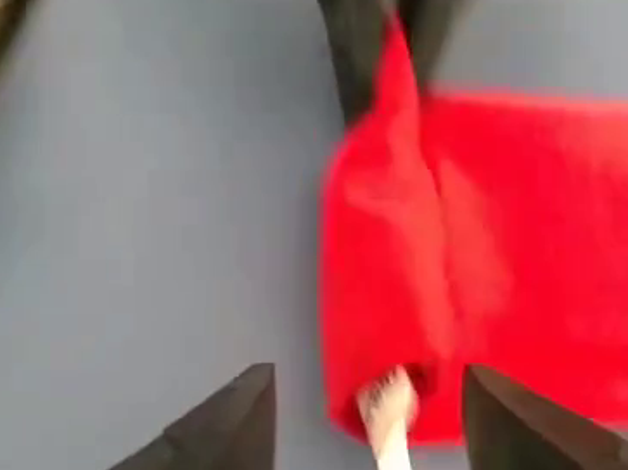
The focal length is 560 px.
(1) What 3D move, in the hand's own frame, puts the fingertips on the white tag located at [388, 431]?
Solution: Right 6 mm, down 25 mm and forward 20 mm.
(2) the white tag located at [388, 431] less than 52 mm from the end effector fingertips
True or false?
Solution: True.
